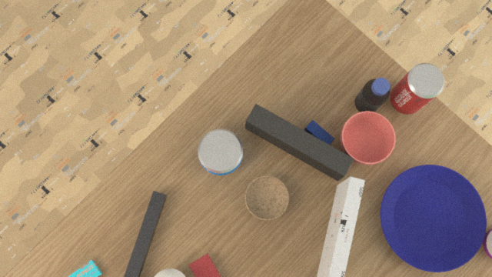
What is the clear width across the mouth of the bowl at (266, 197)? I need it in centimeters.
7.8 centimeters.
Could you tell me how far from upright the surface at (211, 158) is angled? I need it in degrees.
90°.
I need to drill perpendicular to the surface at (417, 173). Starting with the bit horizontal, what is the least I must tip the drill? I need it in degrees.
57°.
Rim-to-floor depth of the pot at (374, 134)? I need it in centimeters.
4.2 centimeters.
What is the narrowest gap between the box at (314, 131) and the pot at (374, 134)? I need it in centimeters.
1.0 centimeters.
